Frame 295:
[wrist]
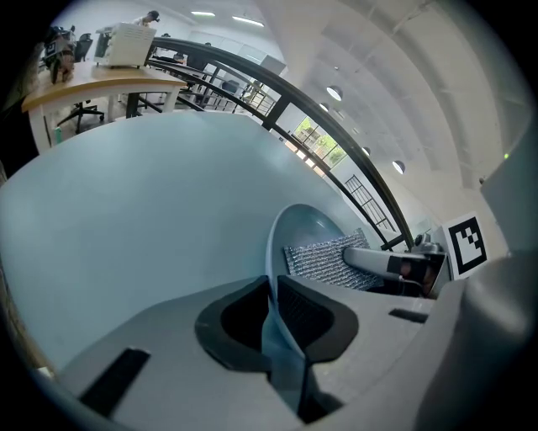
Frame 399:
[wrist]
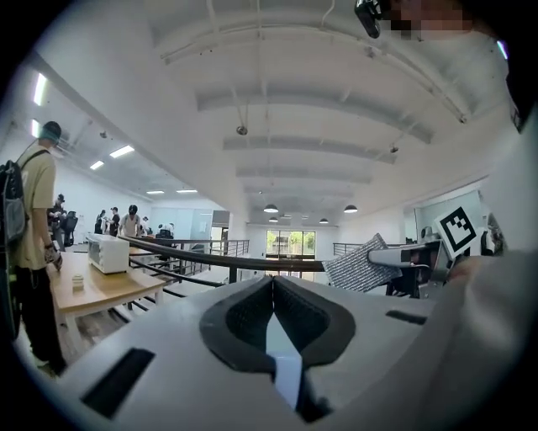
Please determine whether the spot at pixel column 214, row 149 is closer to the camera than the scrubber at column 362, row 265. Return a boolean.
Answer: false
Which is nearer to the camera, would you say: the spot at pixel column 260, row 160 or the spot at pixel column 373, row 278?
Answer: the spot at pixel column 373, row 278
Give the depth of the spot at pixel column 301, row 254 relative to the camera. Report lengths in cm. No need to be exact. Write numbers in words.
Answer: six hundred seventy-six centimetres
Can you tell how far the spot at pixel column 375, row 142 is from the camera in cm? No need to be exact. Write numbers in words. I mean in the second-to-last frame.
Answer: four hundred fifty centimetres
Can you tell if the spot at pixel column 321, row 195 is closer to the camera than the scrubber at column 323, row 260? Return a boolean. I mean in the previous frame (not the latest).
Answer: false
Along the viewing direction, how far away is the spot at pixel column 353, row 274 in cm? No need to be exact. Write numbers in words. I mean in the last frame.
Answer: twenty-one centimetres
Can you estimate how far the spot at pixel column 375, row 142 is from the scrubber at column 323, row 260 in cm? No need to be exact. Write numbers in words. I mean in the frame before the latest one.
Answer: seven hundred thirty-nine centimetres
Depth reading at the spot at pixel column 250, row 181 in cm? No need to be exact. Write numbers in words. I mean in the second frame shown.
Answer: five hundred twenty-seven centimetres
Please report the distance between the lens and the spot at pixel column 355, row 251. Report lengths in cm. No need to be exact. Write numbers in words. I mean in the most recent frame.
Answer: twenty-two centimetres
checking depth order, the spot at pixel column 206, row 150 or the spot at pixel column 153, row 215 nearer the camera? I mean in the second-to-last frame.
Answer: the spot at pixel column 153, row 215
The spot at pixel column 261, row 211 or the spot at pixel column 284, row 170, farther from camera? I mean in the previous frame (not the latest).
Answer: the spot at pixel column 284, row 170
